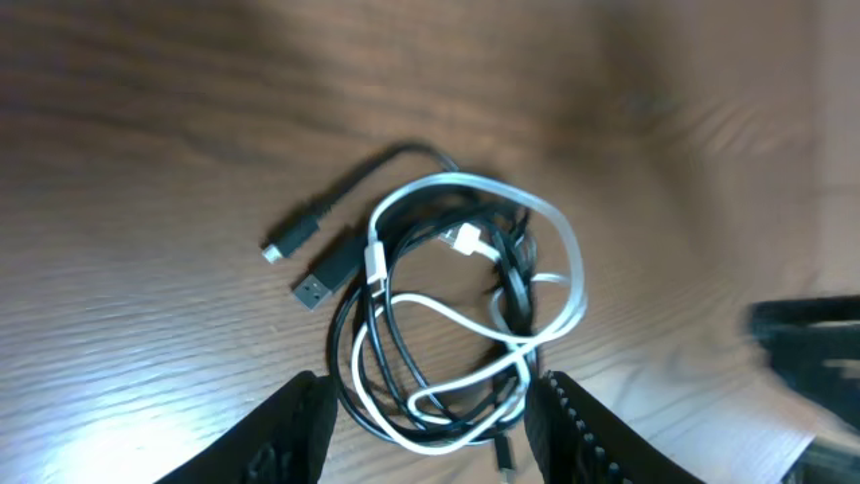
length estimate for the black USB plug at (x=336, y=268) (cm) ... 4.2
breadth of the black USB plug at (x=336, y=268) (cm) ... 1.6
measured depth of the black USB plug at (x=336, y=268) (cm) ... 20.4
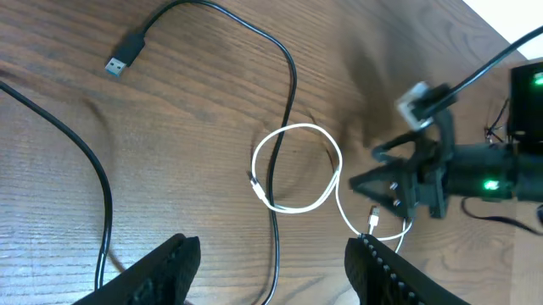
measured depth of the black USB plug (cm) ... 24.1
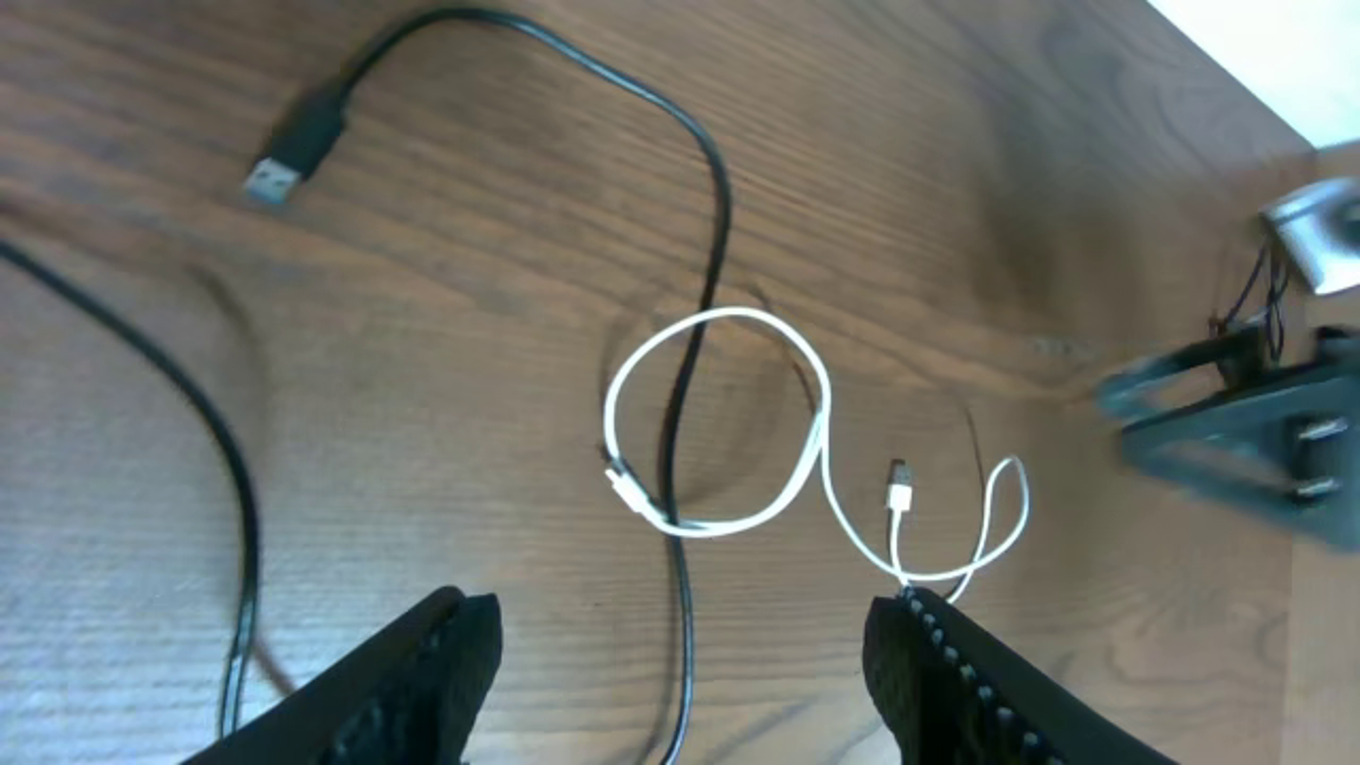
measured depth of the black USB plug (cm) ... 24.1
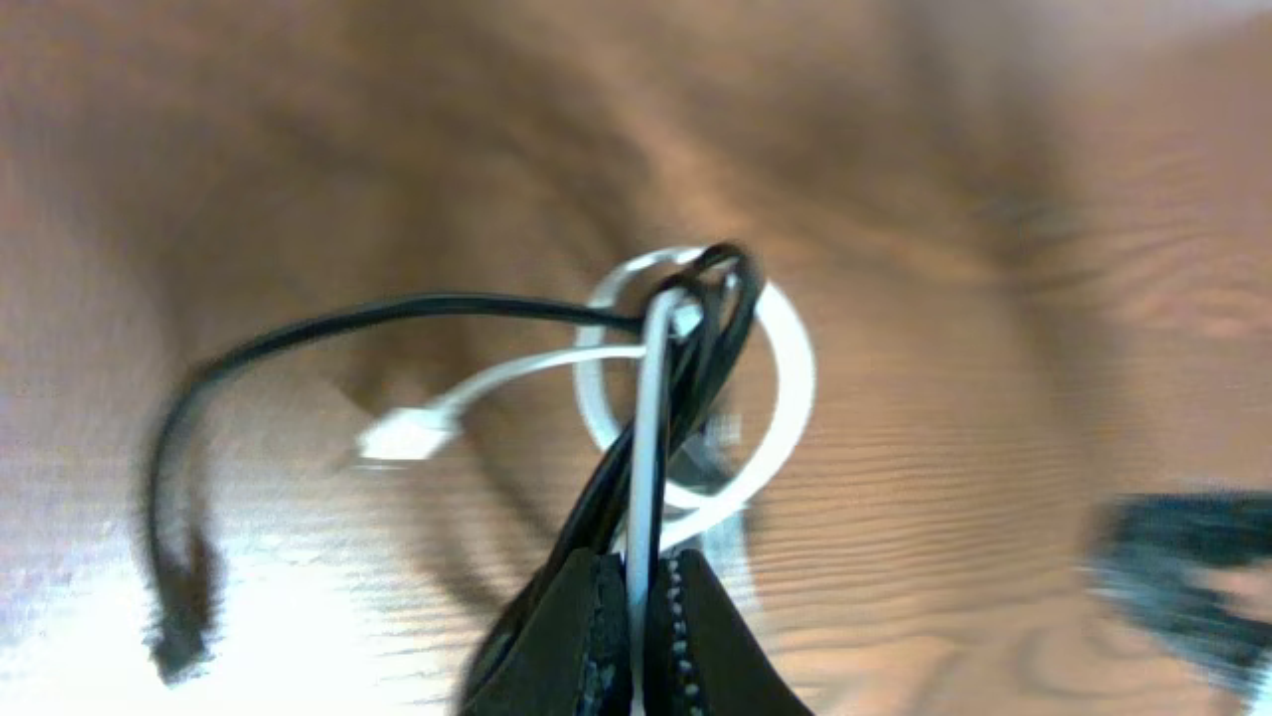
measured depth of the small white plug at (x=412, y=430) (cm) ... 18.4
